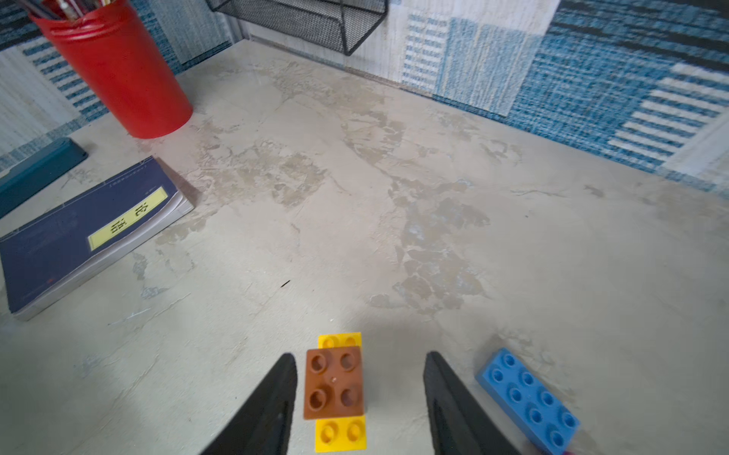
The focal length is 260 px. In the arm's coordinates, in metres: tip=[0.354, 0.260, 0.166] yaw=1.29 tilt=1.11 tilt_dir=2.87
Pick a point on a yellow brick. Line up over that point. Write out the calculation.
Yellow brick: at (340, 436)
Going straight down, the gripper lands at: (363, 391)
Gap right in the image ≈ -0.013 m
Gap up in the image ≈ -0.018 m
Image right, in the arm's axes = (cos(yaw), sin(yaw)) = (cos(1.29), sin(1.29)) = (0.277, 0.961)
Image up, in the arm's axes = (-sin(yaw), cos(yaw)) = (-0.961, 0.277)
Move = gap right × image right + gap up × image up = -0.013 × (0.277, 0.961) + (-0.018) × (-0.961, 0.277) = (0.014, -0.017) m
New position = tip + move = (0.354, 0.260) + (0.014, -0.017) = (0.368, 0.243) m
Length of the move = √(0.014² + (-0.017)²) = 0.022 m
Lined up to begin with (within 0.02 m)? 0.022 ≥ 0.02, so no
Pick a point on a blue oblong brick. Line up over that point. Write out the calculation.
Blue oblong brick: at (529, 401)
Going straight down, the gripper lands at: (363, 391)
Gap right in the image ≈ 0.127 m
Gap up in the image ≈ 0.002 m
Image right, in the arm's axes = (cos(yaw), sin(yaw)) = (cos(1.29), sin(1.29)) = (0.277, 0.961)
Image up, in the arm's axes = (-sin(yaw), cos(yaw)) = (-0.961, 0.277)
Move = gap right × image right + gap up × image up = 0.127 × (0.277, 0.961) + 0.002 × (-0.961, 0.277) = (0.033, 0.123) m
New position = tip + move = (0.354, 0.260) + (0.033, 0.123) = (0.387, 0.383) m
Length of the move = √(0.033² + 0.123²) = 0.127 m
Lined up to begin with (within 0.02 m)? 0.127 ≥ 0.02, so no
